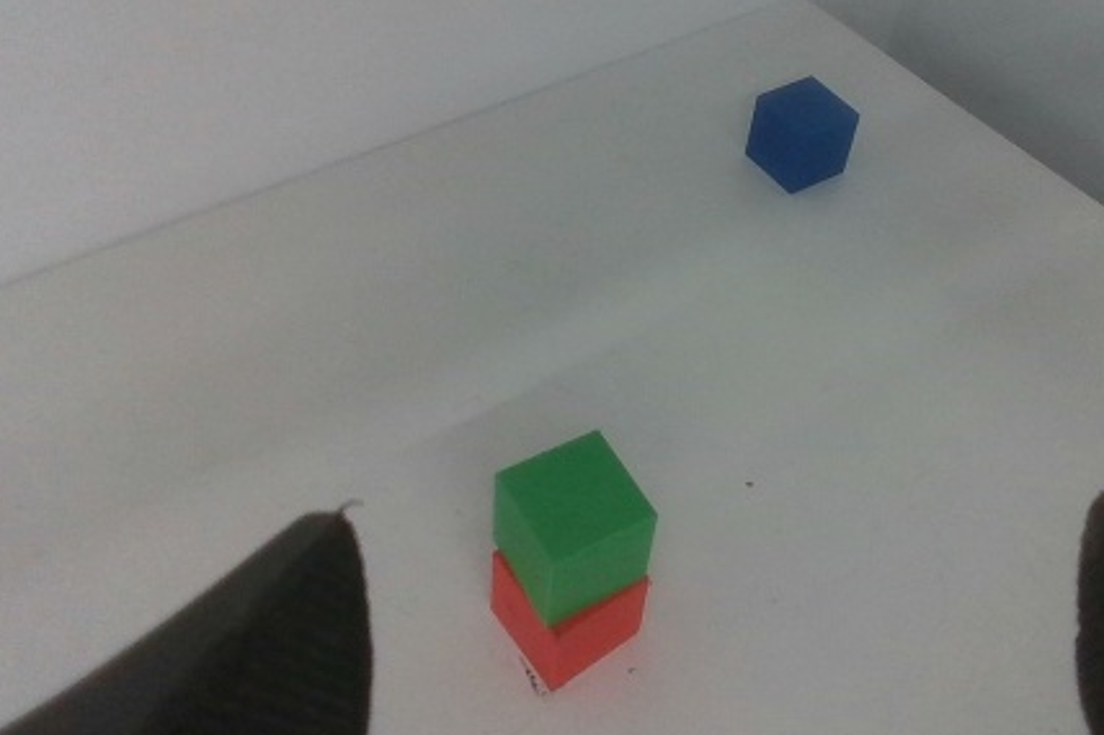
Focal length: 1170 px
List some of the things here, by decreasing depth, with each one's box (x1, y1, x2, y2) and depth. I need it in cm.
blue cube: [745, 77, 859, 193], 75.2 cm
red cube: [490, 549, 650, 691], 50.5 cm
green cube: [493, 431, 658, 627], 46.6 cm

